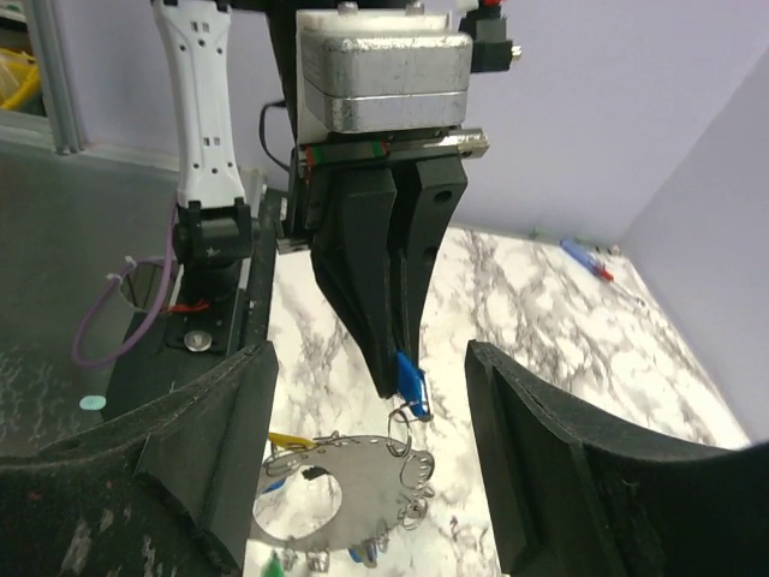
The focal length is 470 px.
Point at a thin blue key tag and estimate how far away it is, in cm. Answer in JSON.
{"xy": [412, 384], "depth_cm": 21.8}
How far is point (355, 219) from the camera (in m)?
0.177
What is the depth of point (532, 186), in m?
0.890
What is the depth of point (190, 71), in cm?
44.0
